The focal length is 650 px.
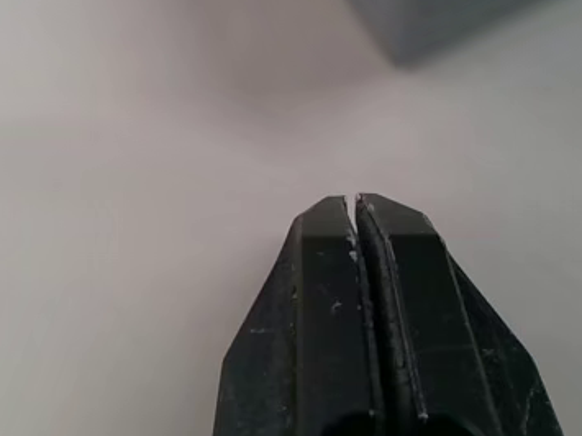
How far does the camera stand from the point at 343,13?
123 mm

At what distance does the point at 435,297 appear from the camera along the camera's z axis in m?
0.069

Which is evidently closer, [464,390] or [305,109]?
[464,390]

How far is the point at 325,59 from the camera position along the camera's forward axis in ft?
0.391

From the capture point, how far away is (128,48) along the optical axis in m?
0.120

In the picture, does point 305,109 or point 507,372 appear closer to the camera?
point 507,372

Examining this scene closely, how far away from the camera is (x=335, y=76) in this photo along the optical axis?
11.8 cm

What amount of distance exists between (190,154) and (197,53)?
0.83 inches

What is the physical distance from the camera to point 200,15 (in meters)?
0.123

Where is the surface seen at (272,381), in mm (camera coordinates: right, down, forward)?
(-2, 16, 65)

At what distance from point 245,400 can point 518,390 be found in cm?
2.6

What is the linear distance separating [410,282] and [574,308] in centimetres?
4.5

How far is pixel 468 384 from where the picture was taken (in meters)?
0.062

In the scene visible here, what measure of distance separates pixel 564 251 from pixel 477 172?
19mm

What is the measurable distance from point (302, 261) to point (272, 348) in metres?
0.011

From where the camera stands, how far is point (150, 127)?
0.376ft

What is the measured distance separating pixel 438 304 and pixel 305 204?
4.5 cm

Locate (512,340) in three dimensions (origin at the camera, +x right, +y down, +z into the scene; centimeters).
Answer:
(2.3, 1.2, 6.7)

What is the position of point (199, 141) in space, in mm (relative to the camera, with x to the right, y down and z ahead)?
(-16, -14, 114)

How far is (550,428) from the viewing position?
0.198 ft
